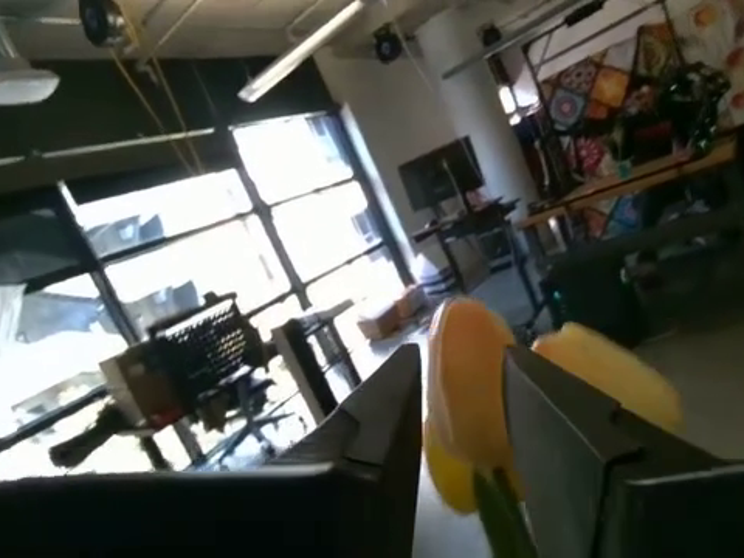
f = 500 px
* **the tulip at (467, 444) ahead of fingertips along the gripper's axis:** 0.015m.
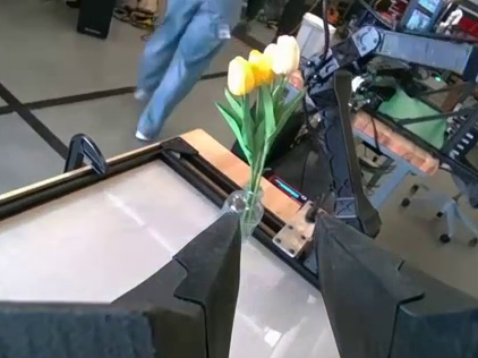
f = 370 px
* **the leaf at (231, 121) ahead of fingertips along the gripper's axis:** 0.411m.
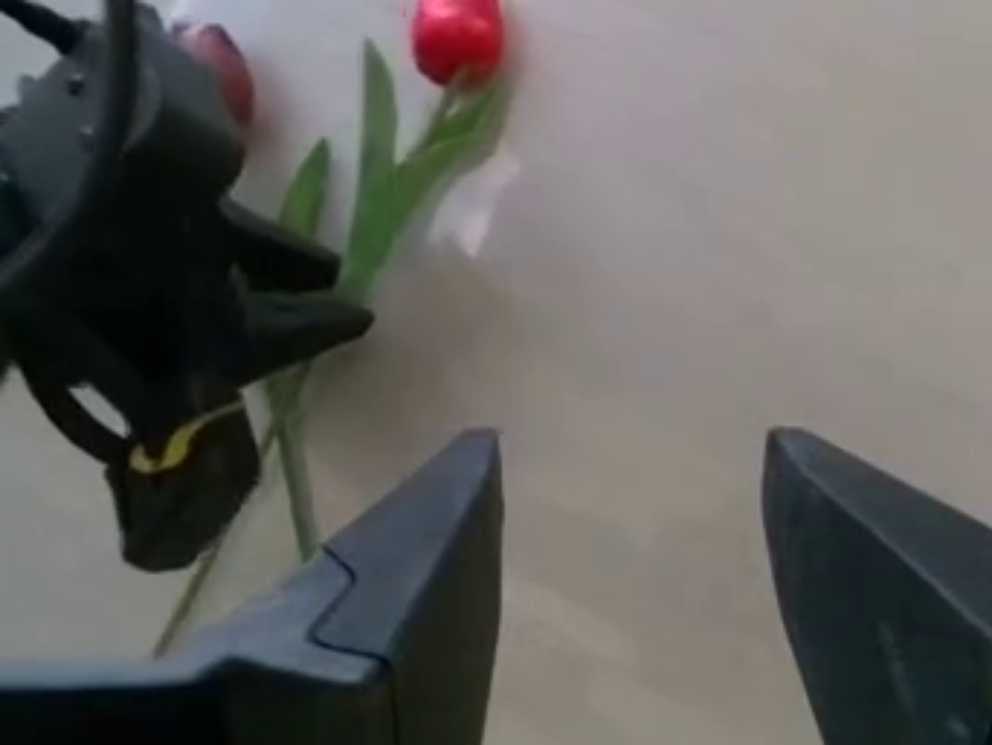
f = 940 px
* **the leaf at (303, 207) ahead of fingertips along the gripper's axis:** 0.265m.
